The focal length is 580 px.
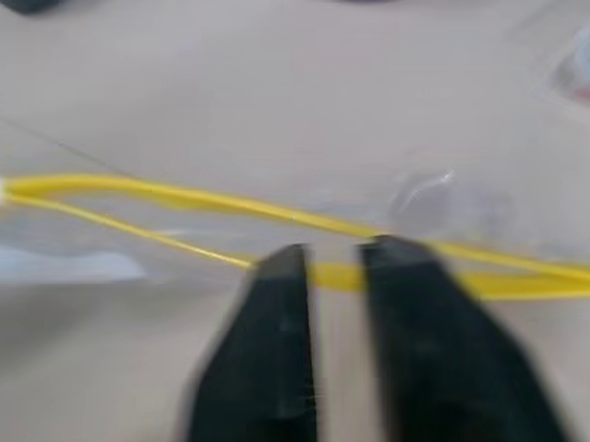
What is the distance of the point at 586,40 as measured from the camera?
381mm

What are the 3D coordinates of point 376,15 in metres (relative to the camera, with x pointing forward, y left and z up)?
(0.419, -0.059, 0.150)

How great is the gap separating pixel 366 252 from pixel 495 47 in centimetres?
34.4

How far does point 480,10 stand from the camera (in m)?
0.423

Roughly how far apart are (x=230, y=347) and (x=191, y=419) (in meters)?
0.010

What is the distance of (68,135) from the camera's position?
0.327 meters

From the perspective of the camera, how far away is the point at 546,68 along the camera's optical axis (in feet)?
1.202

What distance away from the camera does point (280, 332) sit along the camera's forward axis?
0.235 ft

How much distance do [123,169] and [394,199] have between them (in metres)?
0.140

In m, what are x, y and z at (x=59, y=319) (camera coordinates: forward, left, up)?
(0.230, 0.094, -0.040)

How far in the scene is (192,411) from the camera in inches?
2.55

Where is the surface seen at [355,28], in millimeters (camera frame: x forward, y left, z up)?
(406, -42, 136)

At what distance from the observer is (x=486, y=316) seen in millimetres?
72

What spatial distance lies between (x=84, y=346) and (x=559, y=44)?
34.7cm

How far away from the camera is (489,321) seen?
0.235 feet

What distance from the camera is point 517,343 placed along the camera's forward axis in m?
0.070
